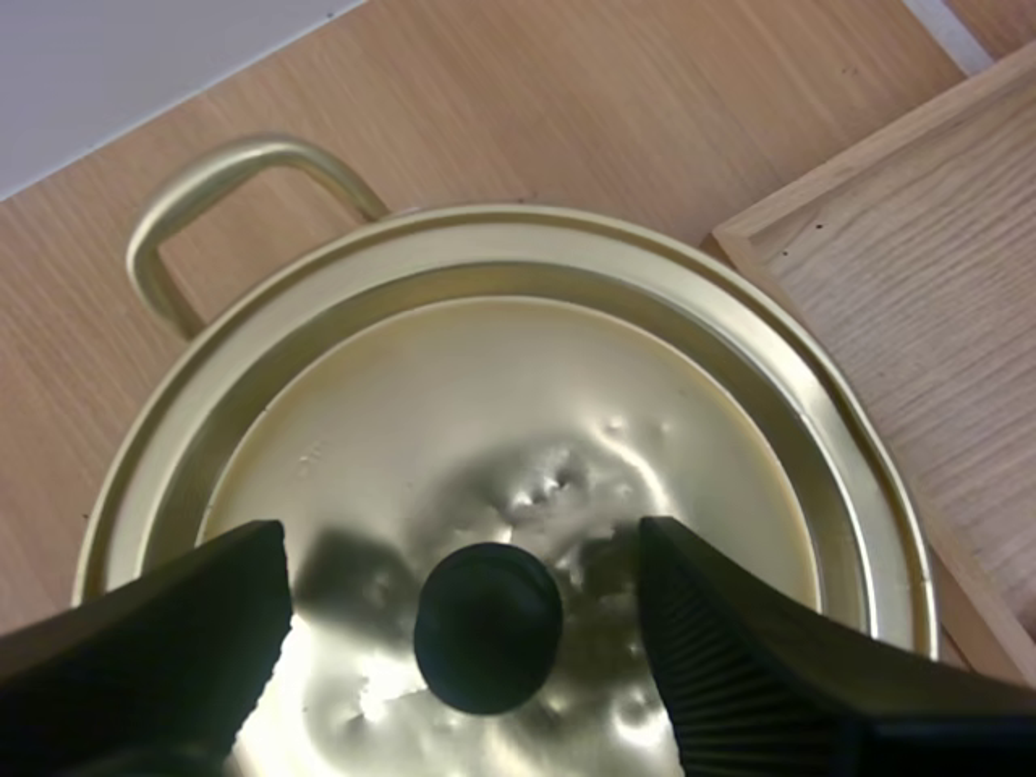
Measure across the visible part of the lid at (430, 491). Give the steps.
Actual span: about 16.5 cm
Endpoints: (104, 491), (904, 491)
Span in the image = 904 - 104 = 800 px
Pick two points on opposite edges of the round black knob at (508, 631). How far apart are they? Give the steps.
Actual span: about 2.3 cm
Endpoints: (418, 618), (559, 639)
Span in the image = sqrt((559 - 418)^2 + (639 - 618)^2) = 143 px
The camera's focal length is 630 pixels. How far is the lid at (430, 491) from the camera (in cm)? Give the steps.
Distance from the camera = focal length * actual span / span in the image = 630 * 16.5 / 800 = 13.0 cm
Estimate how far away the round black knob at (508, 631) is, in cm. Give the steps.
Distance from the camera = focal length * actual span / span in the image = 630 * 2.3 / 143 = 10.1 cm
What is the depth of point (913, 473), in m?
0.193
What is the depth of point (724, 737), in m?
0.077
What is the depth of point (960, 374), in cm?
19.8
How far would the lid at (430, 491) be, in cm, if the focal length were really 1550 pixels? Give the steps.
Distance from the camera = focal length * actual span / span in the image = 1550 * 16.5 / 800 = 32.0 cm
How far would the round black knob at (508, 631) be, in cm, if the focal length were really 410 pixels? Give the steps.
Distance from the camera = focal length * actual span / span in the image = 410 * 2.3 / 143 = 6.6 cm
